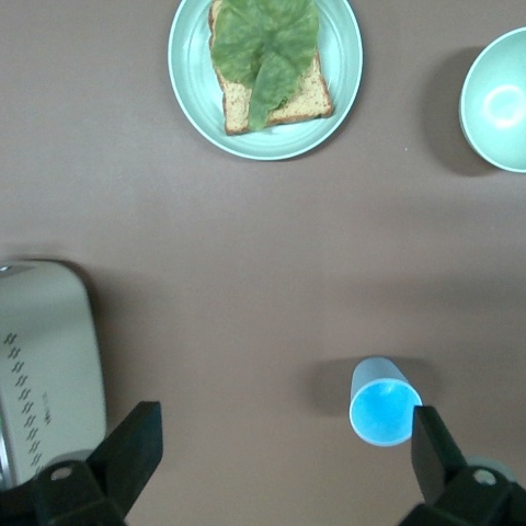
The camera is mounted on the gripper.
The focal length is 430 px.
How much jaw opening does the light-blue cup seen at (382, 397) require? Just about 7.5 cm.
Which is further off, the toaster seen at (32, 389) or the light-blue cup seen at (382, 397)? The light-blue cup is the farther one.
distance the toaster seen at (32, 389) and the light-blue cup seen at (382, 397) It's about 36.9 cm.
